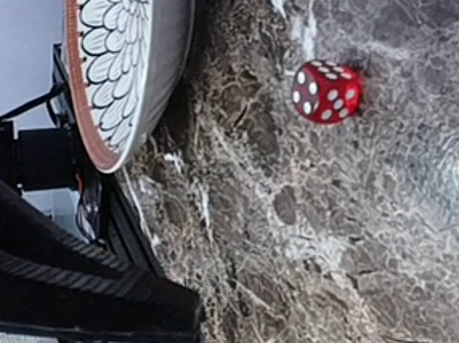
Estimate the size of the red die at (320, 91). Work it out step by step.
Real size ~ 2.1 cm
Opposite edges: (292, 86), (358, 99)
Size in the image = sqrt((358 - 292)**2 + (99 - 86)**2) = 67 px
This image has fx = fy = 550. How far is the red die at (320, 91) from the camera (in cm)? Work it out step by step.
Distance from the camera = focal length * real size / size in the image = 550 * 2.1 / 67 = 17.2 cm
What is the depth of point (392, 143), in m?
0.15
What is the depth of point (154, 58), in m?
0.24
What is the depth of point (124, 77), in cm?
37.0
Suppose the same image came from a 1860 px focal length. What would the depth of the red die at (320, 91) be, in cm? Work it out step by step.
Distance from the camera = focal length * real size / size in the image = 1860 * 2.1 / 67 = 58.3 cm
